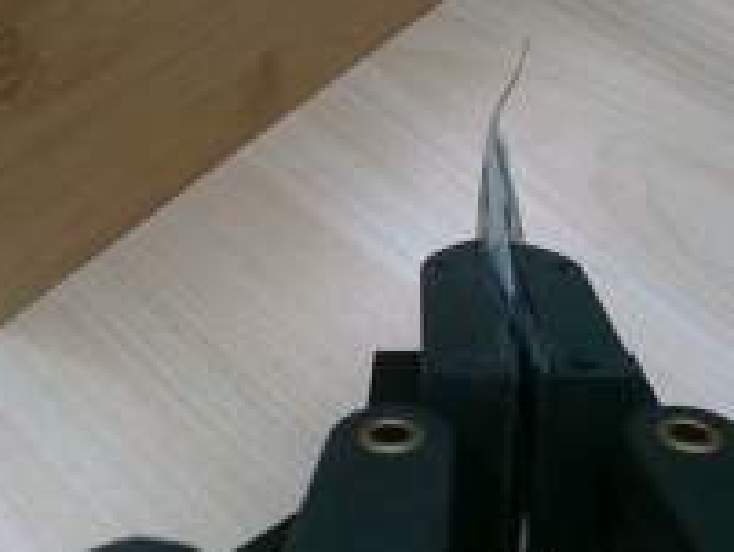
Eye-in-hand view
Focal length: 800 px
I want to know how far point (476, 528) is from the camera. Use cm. 8.1 cm.
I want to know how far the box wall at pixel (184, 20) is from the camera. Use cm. 16.8 cm.
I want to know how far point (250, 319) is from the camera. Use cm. 18.3 cm.
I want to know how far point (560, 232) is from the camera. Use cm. 19.3 cm.
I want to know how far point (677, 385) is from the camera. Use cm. 17.1 cm.
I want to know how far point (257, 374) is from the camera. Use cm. 17.6 cm.
